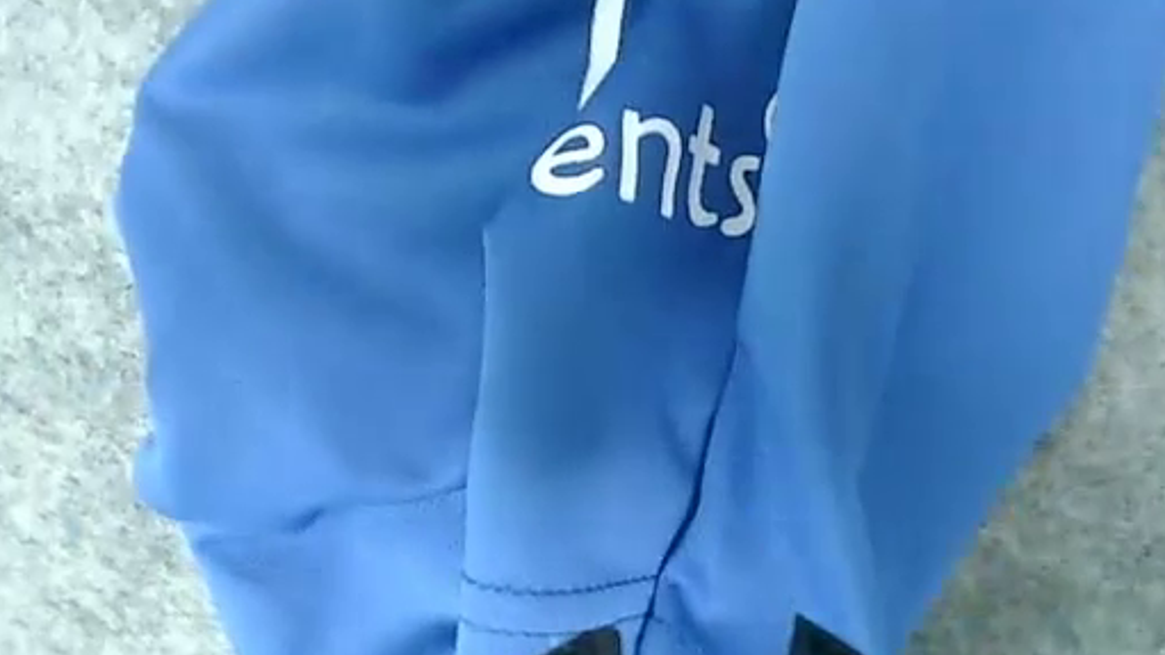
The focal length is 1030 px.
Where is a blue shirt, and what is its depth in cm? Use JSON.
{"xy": [644, 284], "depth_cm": 17.0}
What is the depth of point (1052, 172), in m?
0.167
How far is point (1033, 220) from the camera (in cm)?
16.9
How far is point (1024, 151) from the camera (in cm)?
16.6
